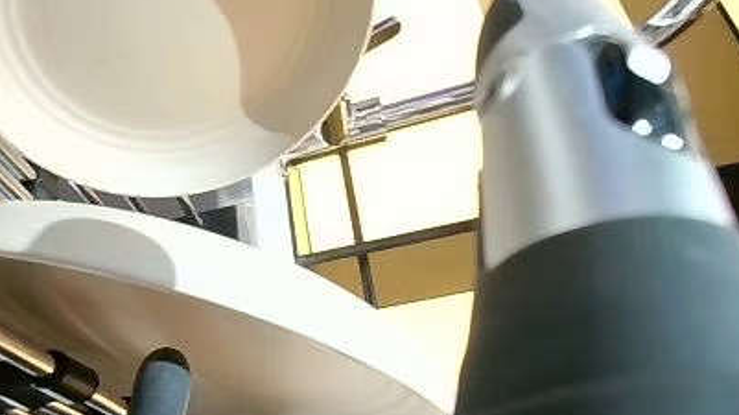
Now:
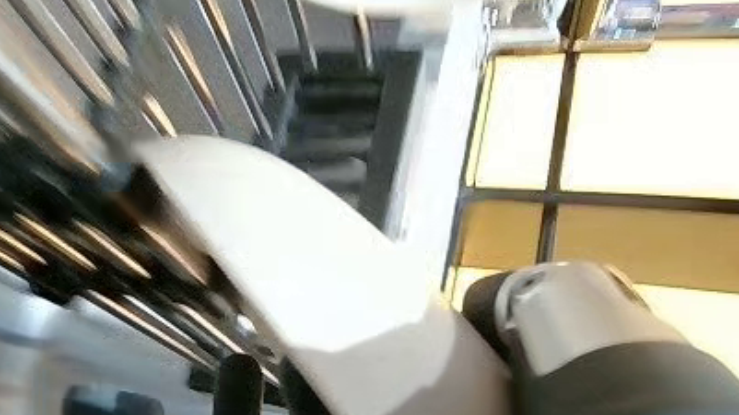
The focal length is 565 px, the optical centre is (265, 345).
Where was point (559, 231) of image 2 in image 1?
[375, 270]
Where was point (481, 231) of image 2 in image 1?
hidden
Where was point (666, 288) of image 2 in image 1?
[456, 290]
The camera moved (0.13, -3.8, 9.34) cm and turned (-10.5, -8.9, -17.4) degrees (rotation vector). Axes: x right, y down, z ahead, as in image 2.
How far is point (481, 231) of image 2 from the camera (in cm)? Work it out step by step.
Match in image 1: hidden, so can't triangulate
Depth ≈ 45.1 cm
